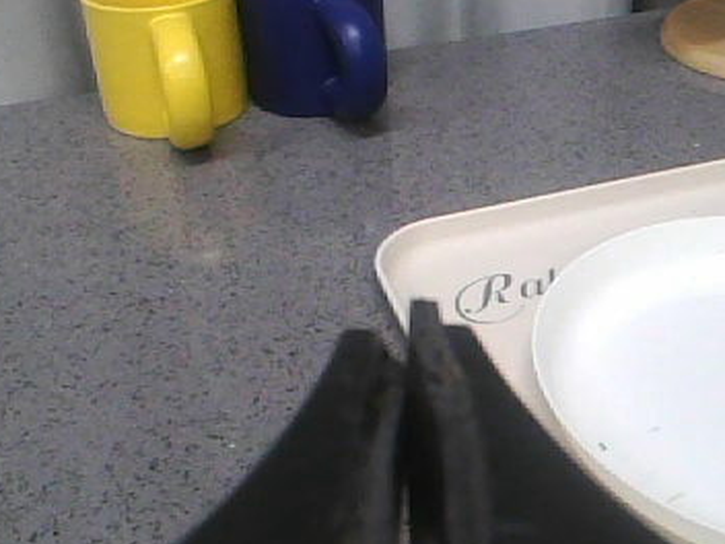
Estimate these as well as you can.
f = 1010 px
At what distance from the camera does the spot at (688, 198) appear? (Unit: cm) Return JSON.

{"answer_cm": 48.9}

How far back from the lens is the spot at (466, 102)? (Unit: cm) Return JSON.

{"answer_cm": 60.4}

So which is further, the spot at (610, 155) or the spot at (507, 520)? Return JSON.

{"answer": "spot at (610, 155)"}

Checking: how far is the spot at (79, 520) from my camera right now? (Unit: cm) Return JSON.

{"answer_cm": 35.3}

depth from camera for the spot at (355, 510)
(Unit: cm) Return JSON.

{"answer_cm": 7.8}

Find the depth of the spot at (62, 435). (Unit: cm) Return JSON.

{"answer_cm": 38.8}

